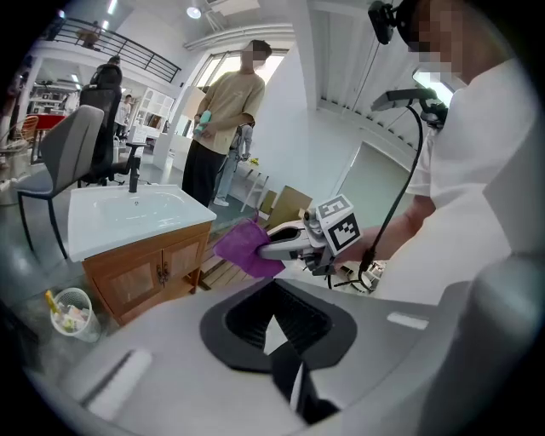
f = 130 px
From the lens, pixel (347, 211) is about 19.1 cm away.
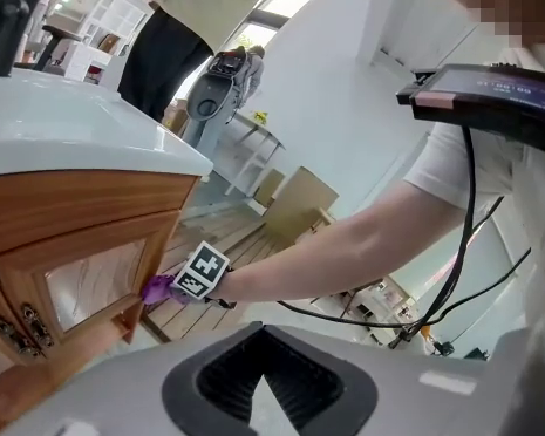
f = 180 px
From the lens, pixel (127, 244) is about 22.9 cm away.
